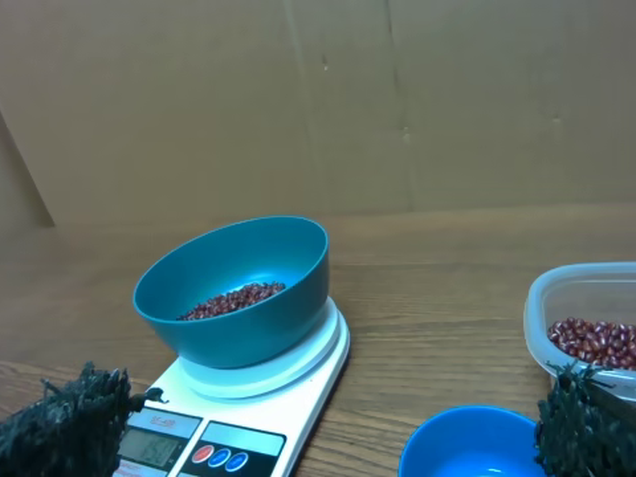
> What's the actual width across the bowl at pixel 268,249 in m? Round it. Just the number.
0.14
> Seen from the camera, which is farther off, the bowl at pixel 268,249 or the scale at pixel 229,428?
bowl
> Estimate the true distance between the bowl at pixel 268,249 and the display at pixel 147,448. (in m) Round it. Just the number.
0.21
